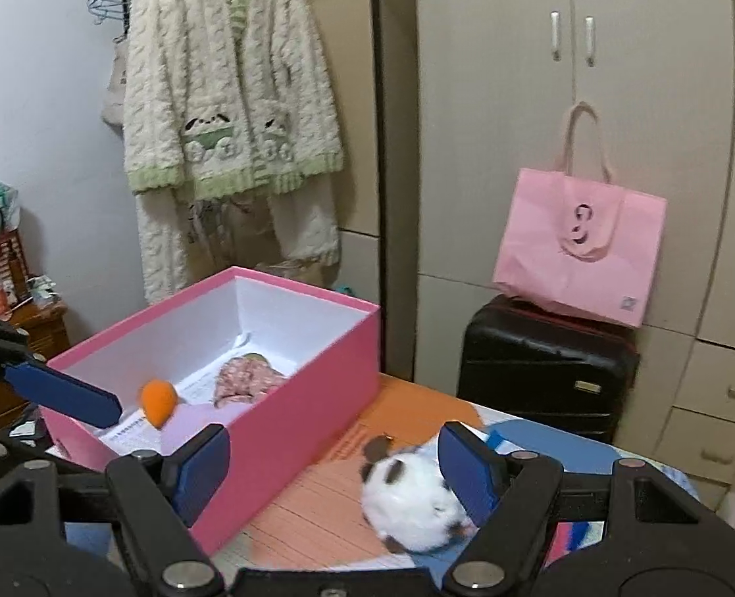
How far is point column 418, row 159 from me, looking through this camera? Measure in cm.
About 125.9 cm.

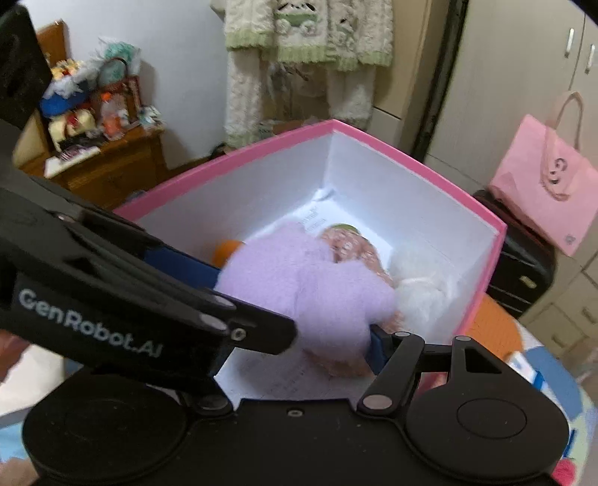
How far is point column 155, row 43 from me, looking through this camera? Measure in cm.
About 82.3 cm.

